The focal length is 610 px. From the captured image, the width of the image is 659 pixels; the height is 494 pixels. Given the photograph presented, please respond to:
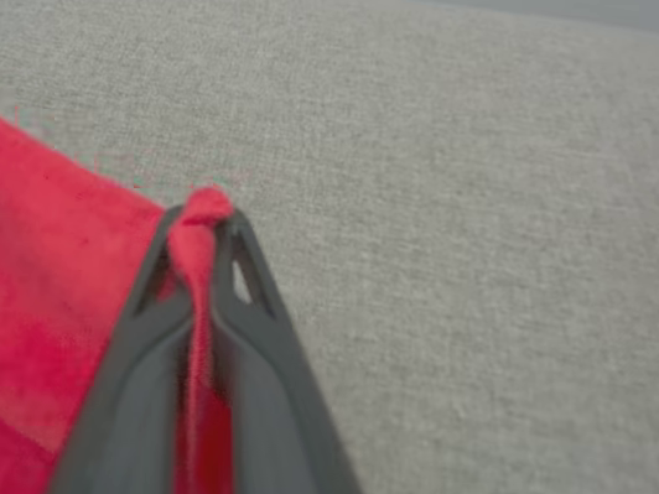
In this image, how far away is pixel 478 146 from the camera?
0.20m

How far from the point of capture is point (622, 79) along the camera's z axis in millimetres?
243

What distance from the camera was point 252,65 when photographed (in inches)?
8.43

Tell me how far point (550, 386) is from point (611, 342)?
23mm

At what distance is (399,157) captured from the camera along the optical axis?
0.20m

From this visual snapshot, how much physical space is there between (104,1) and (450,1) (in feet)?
1.26

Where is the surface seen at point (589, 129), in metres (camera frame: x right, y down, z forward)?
(0.086, -0.040, 0.219)

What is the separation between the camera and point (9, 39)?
202 millimetres

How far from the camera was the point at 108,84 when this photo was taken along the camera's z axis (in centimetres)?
19.4

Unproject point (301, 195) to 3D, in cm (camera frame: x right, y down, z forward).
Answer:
(-0.8, -1.5, 17.9)

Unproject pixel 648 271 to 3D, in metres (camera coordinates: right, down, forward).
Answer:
(0.086, 0.006, 0.185)

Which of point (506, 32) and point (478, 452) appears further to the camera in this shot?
point (506, 32)

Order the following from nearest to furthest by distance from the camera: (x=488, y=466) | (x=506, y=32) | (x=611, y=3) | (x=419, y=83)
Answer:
(x=488, y=466) < (x=419, y=83) < (x=506, y=32) < (x=611, y=3)

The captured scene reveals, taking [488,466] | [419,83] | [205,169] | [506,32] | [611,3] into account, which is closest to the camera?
[488,466]

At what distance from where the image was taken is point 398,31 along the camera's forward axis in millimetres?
246

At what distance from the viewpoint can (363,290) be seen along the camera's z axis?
0.539 ft

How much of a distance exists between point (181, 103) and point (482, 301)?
11.0cm

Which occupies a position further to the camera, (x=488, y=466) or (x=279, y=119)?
(x=279, y=119)

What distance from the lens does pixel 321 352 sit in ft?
0.50

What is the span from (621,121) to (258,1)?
14.3cm

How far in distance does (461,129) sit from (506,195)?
0.096 feet
